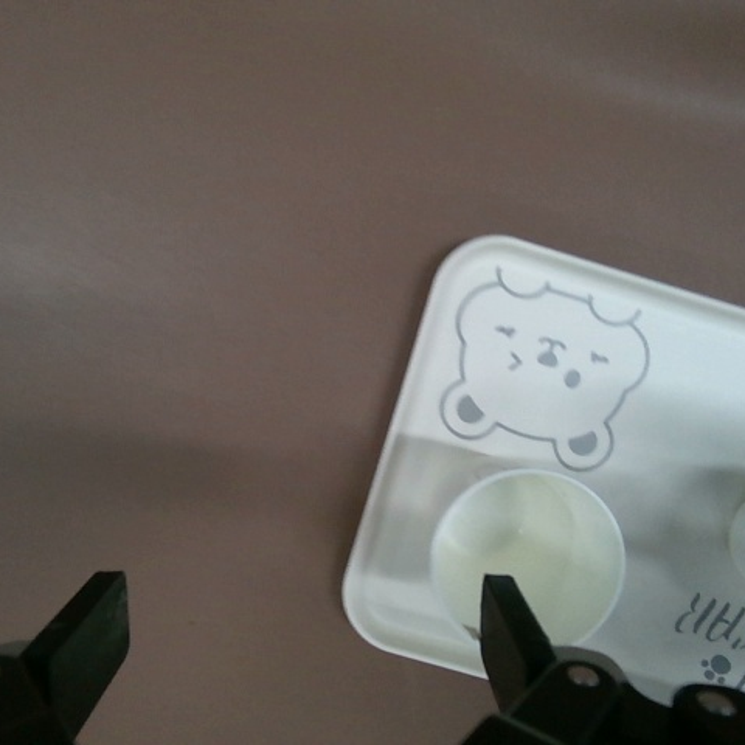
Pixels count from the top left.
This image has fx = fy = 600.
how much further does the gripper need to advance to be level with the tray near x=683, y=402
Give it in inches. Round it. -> About 6 inches along the axis.
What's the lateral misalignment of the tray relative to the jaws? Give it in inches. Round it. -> Should be 8 inches to the right.
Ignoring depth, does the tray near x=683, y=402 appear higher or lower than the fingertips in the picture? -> The tray near x=683, y=402 is higher in the picture.
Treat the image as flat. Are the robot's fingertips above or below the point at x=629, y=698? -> The robot's fingertips appear above the point at x=629, y=698 in the image.
